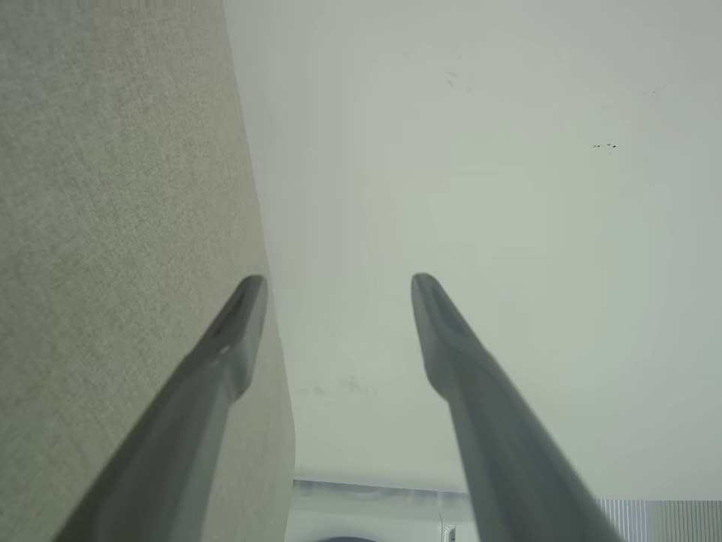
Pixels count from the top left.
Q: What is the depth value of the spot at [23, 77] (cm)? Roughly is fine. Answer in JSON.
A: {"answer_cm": 12}
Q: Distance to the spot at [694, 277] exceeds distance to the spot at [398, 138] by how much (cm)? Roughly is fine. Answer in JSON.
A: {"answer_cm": 12}
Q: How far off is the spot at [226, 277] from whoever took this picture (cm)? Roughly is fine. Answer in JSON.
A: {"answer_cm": 30}
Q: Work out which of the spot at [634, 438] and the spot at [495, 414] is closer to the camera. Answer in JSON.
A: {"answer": "spot at [495, 414]"}
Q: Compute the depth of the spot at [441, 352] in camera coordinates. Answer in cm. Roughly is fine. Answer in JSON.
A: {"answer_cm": 8}
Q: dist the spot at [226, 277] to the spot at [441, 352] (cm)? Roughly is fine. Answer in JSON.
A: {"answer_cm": 26}
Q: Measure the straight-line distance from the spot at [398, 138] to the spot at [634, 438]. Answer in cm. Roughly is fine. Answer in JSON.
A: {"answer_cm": 93}
